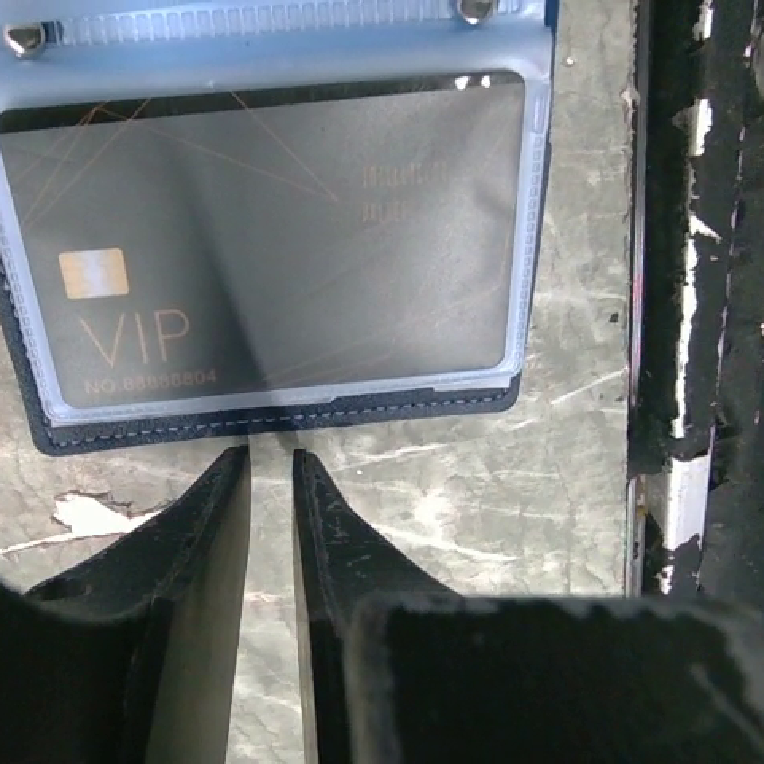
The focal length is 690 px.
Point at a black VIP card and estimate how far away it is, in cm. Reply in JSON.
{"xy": [265, 229], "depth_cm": 11.9}
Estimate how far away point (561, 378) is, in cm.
15.3
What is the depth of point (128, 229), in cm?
11.7
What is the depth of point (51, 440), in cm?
14.3
